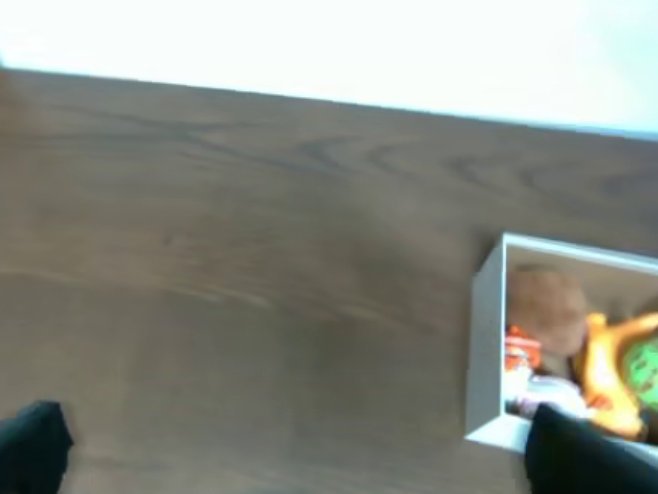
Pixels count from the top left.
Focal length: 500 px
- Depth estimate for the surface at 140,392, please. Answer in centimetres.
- Around 50.5 centimetres
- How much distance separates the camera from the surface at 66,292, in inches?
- Around 22.0 inches
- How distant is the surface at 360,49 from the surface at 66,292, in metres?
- Around 0.487 metres
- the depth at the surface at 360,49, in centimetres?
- Around 66.8 centimetres
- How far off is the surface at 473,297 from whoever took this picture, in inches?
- Around 23.0 inches
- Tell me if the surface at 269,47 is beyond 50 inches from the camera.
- Nope
